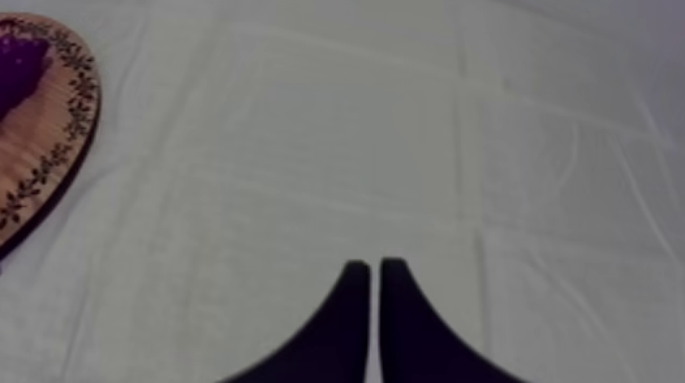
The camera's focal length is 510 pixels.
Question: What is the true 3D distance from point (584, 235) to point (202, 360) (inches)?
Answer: 11.2 in.

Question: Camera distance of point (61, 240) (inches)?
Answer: 11.1 in.

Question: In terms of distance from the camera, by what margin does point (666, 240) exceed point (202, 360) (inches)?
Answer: 4.5 in.

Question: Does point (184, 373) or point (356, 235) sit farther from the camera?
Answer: Point (356, 235).

